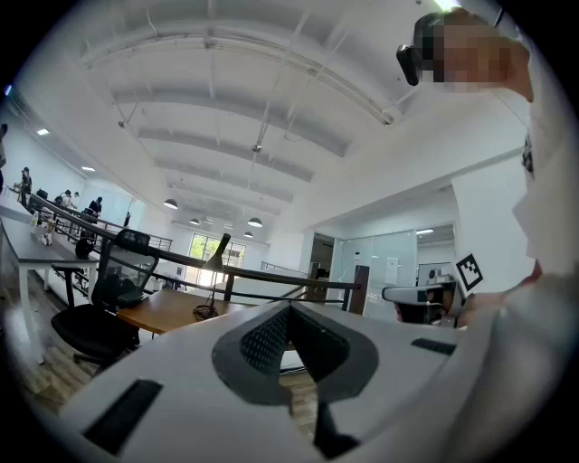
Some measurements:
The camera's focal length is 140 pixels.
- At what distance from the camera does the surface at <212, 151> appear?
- 3.37 metres
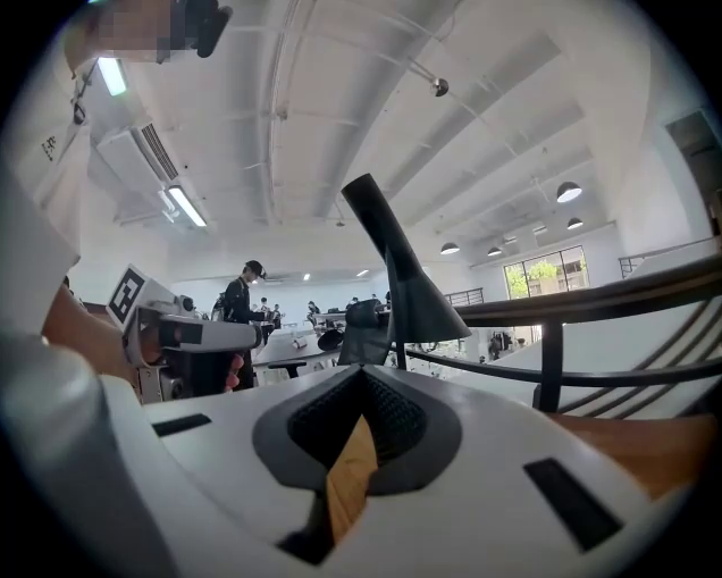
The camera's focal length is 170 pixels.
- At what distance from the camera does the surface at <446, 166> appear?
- 3.10 metres
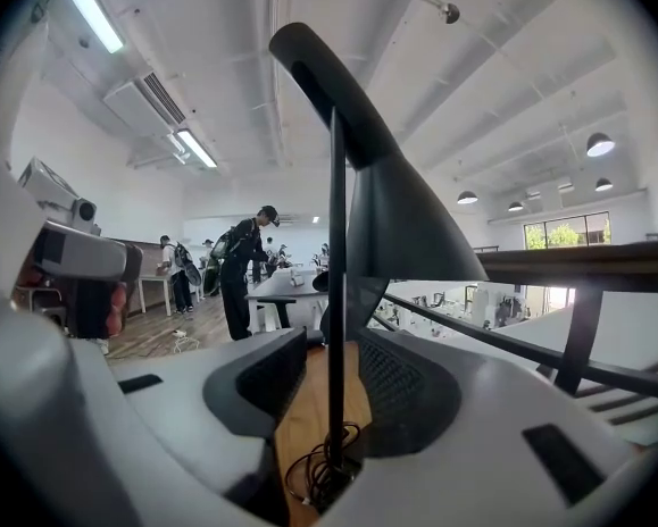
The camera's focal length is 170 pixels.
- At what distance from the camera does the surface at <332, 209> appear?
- 0.12 metres
